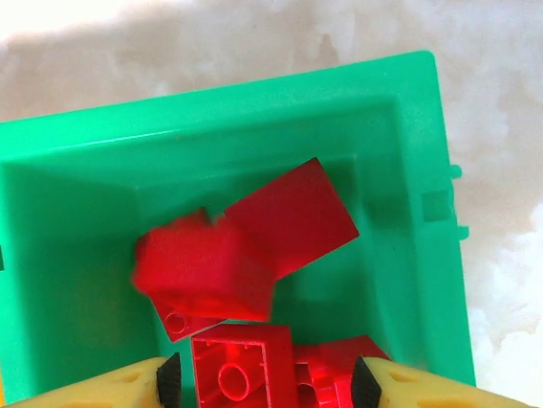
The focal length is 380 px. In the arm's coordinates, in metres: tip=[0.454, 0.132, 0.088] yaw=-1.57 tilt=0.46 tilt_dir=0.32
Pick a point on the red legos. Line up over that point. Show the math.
Red legos: pixel (244, 393)
Where the gripper would land: (280, 337)
Offset right in the picture ≈ -0.012 m
Offset up in the picture ≈ -0.020 m
Picture right, in the arm's axes = (cos(yaw), sin(yaw)) = (cos(-1.57), sin(-1.57)) = (0.001, -1.000)
Picture up, in the arm's axes = (-sin(yaw), cos(yaw)) = (1.000, 0.001)
Move = offset right × picture right + offset up × picture up = -0.012 × (0.001, -1.000) + (-0.020) × (1.000, 0.001) = (-0.020, 0.012) m
Target = tip + move = (0.454, 0.132) + (-0.020, 0.012) = (0.434, 0.144) m
Distance to move = √((-0.020)² + 0.012²) = 0.023 m
Lined up to begin with (within 0.02 m)? 0.023 ≥ 0.02, so no
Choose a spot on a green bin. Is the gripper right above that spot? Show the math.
Green bin: pixel (215, 105)
Where the gripper would land: (280, 337)
Offset right in the picture ≈ -0.011 m
Offset up in the picture ≈ 0.066 m
Picture right, in the arm's axes = (cos(yaw), sin(yaw)) = (cos(-1.57), sin(-1.57)) = (0.001, -1.000)
Picture up, in the arm's axes = (-sin(yaw), cos(yaw)) = (1.000, 0.001)
Move = offset right × picture right + offset up × picture up = -0.011 × (0.001, -1.000) + 0.066 × (1.000, 0.001) = (0.066, 0.011) m
Target = tip + move = (0.454, 0.132) + (0.066, 0.011) = (0.520, 0.143) m
Distance to move = √(0.066² + 0.011²) = 0.067 m
Lined up (within 0.02 m)? 0.067 ≥ 0.02, so no
